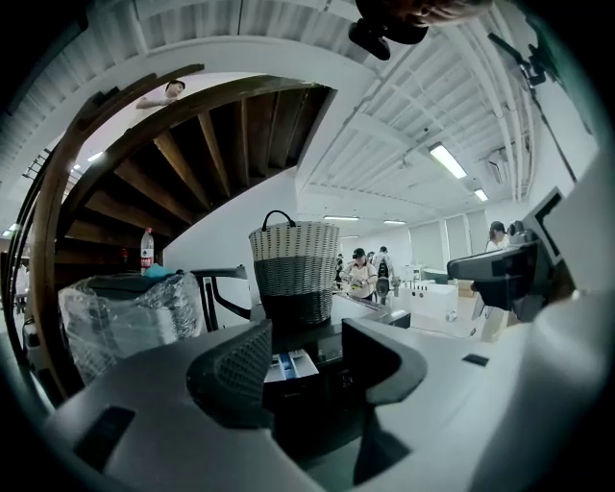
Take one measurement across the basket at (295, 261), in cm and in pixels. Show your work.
Real size: about 35.7 cm
Edges: (254, 264), (334, 272)
Apparent size = sqrt((334 - 254)^2 + (272 - 264)^2) = 80 px
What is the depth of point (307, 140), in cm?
151.9
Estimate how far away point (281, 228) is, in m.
0.55
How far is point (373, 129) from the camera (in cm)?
121.4
